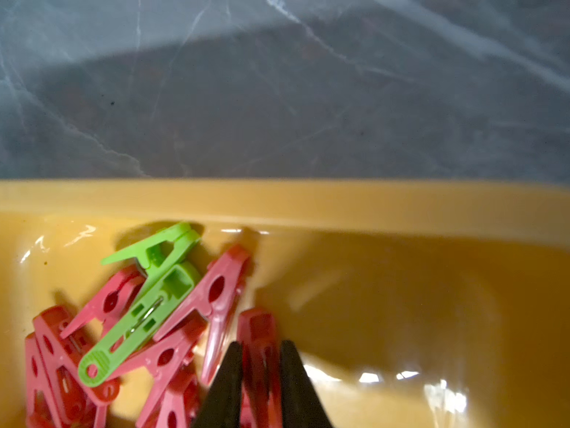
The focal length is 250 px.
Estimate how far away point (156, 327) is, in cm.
10.6
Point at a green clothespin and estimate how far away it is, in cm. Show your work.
Location: (137, 326)
Opposite edges: (126, 313), (151, 336)
Size in the image = √((151 − 126)² + (336 − 313)²) = 34 px
Real size ≈ 1.5 cm
Distance = focal length × real size / size in the image = 250 × 1.5 / 34 = 11.0 cm
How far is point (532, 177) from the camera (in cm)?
7.8
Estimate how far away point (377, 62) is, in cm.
8.6
